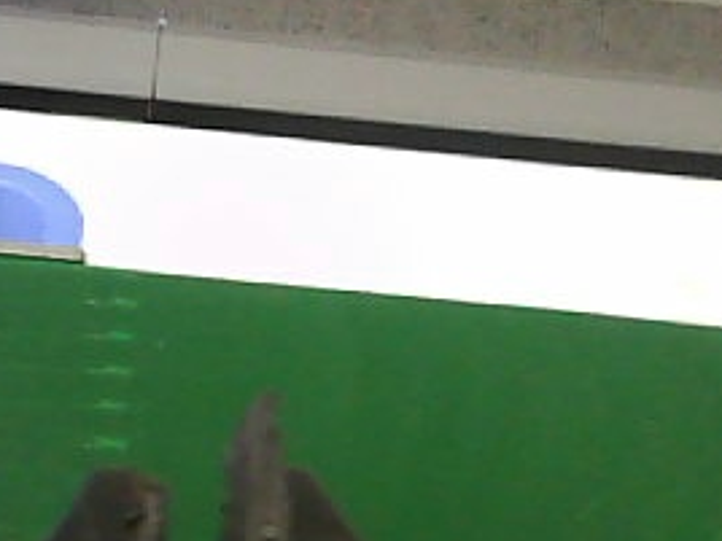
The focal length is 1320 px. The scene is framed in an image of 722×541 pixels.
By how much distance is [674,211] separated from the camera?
2.054 ft

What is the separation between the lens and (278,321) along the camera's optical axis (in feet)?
1.38

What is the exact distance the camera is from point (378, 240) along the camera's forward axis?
56.9cm

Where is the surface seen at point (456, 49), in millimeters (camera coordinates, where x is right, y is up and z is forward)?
(42, 97, 590)

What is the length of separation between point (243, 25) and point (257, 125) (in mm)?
61

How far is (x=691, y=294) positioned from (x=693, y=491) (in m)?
0.19

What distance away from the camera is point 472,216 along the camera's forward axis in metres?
0.59

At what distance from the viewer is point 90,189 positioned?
0.56 meters

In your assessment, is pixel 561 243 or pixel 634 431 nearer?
pixel 634 431

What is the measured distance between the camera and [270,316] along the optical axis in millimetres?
422

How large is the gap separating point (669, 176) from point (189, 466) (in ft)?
1.18

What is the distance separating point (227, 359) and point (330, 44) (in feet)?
0.73

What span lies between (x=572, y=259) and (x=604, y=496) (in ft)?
0.67

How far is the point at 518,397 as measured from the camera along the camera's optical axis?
1.371 ft

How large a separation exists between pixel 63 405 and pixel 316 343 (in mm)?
84

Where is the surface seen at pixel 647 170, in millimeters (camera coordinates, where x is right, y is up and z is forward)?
(136, 48, 654)

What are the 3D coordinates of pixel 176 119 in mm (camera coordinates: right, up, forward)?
(-87, 71, 615)

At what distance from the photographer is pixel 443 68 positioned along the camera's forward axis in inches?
23.78

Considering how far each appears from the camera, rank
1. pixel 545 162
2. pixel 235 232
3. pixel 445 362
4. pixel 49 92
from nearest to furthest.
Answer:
pixel 445 362 → pixel 235 232 → pixel 49 92 → pixel 545 162

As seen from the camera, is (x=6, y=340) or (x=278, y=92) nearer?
(x=6, y=340)

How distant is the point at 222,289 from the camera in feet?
1.40

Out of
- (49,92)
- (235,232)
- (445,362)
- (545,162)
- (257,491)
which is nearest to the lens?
(257,491)
